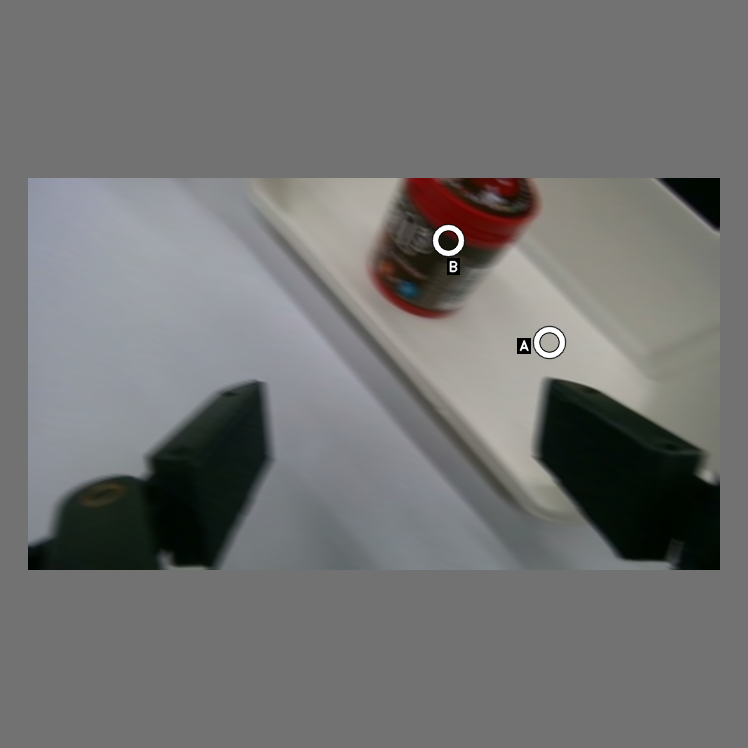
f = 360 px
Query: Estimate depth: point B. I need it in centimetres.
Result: 17 cm.
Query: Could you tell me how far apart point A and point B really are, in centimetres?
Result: 13 cm.
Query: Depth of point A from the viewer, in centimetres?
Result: 25 cm.
